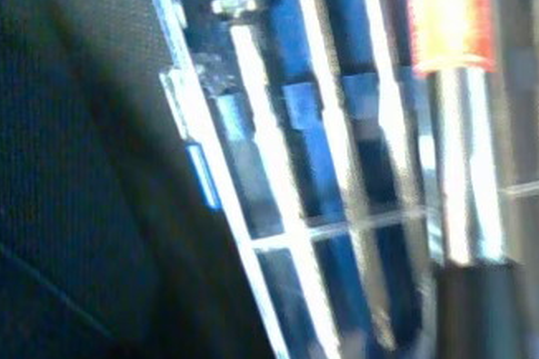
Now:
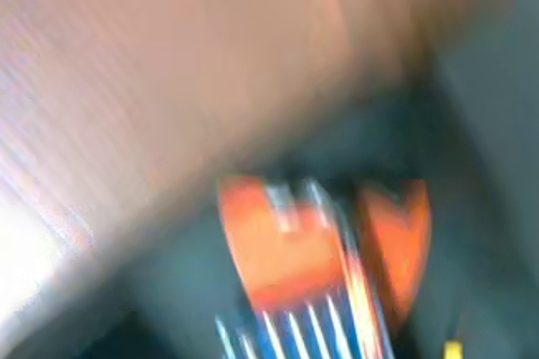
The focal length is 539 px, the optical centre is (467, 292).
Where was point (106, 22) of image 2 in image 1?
out of view
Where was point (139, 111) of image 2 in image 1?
out of view
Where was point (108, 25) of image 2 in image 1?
out of view
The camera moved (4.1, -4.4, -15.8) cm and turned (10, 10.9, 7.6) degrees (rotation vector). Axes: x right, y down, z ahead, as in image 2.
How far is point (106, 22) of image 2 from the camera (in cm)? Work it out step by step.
Same point in image 1: out of view, so can't triangulate
Estimated depth ≈ 20.6 cm
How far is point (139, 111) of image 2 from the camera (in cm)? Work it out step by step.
Same point in image 1: out of view, so can't triangulate
Estimated depth ≈ 21.8 cm
